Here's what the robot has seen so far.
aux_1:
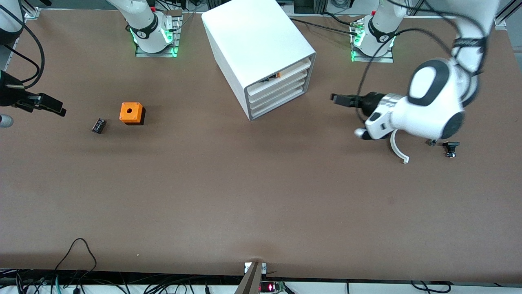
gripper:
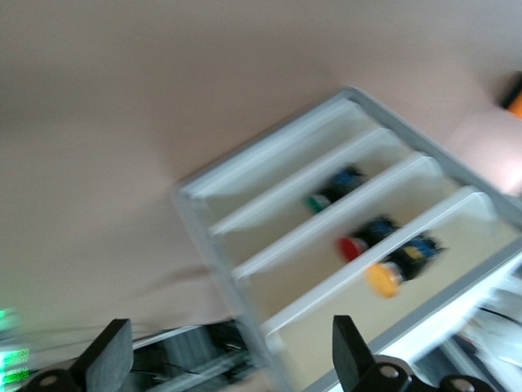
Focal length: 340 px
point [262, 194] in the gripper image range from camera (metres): 0.400
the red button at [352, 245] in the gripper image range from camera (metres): 0.376
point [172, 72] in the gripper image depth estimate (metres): 0.335
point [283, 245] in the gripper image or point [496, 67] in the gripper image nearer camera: point [283, 245] in the gripper image
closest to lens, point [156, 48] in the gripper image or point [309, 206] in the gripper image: point [156, 48] in the gripper image
